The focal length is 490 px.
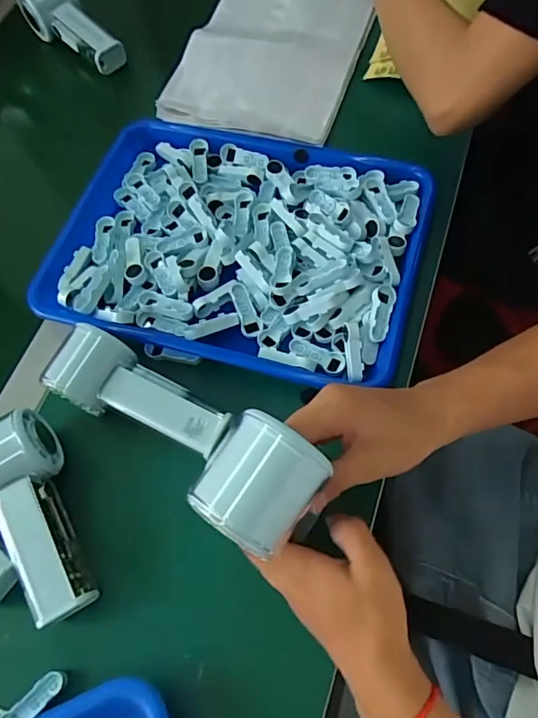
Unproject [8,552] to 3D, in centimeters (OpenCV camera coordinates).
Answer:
(-18.5, 13.8, 35.7)

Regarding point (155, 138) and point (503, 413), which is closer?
point (503, 413)

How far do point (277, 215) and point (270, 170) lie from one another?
6.0cm

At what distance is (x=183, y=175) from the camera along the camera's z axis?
1.620 ft

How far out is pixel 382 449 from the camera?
0.296 m

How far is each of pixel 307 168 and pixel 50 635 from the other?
44.9cm

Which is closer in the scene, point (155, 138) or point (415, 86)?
point (415, 86)

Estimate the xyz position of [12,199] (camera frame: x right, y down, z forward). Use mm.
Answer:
(-577, -359, 1148)

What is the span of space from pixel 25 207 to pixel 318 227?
38.87 inches

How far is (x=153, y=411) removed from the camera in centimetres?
38.5

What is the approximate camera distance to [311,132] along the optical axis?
1.764 ft

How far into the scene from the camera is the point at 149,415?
0.385 metres

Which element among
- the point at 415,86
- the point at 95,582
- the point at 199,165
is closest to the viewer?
the point at 95,582

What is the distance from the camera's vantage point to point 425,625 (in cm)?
36.3

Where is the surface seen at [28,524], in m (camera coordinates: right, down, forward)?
(-0.171, 0.118, 0.358)

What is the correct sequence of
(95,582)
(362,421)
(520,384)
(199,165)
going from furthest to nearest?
(199,165) > (95,582) > (520,384) > (362,421)

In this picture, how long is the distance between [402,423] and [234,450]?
114 millimetres

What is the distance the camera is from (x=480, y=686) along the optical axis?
0.330m

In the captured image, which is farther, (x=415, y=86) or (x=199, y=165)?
(x=199, y=165)

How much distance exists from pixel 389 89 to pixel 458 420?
41.3 cm

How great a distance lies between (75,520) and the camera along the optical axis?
393 mm

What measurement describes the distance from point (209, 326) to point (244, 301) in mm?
38

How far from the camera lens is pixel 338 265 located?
42.0 centimetres
